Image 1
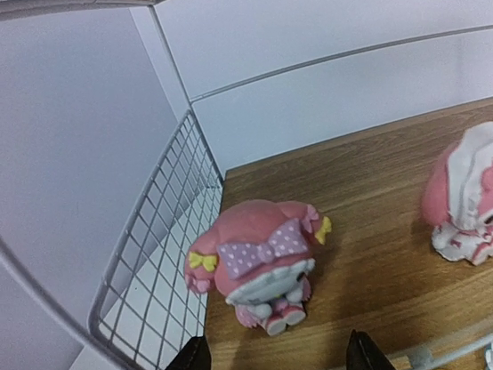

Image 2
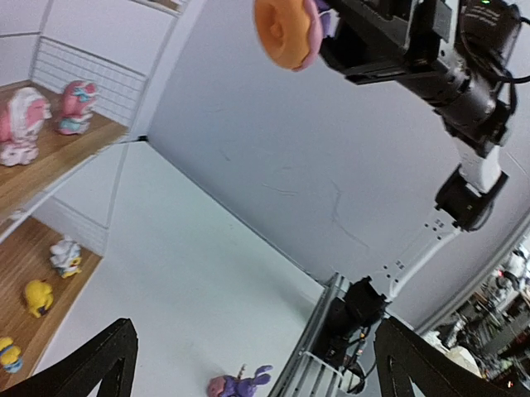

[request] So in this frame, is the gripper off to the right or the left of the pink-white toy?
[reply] right
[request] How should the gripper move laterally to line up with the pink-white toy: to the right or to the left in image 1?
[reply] right
